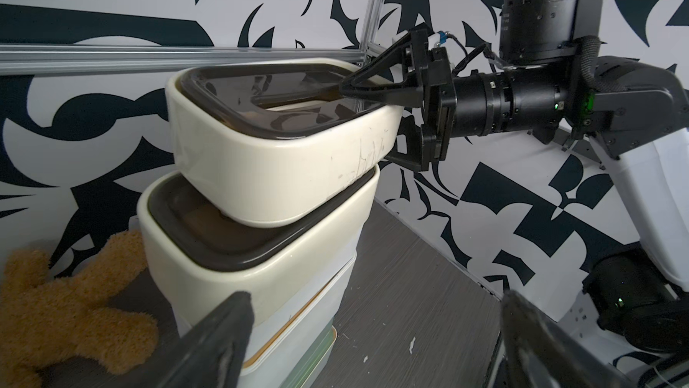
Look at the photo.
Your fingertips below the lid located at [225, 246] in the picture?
yes
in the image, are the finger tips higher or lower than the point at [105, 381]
higher
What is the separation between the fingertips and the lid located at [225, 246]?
10.9 cm
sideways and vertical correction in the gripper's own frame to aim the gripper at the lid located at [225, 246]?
left 8.9 cm; down 2.7 cm
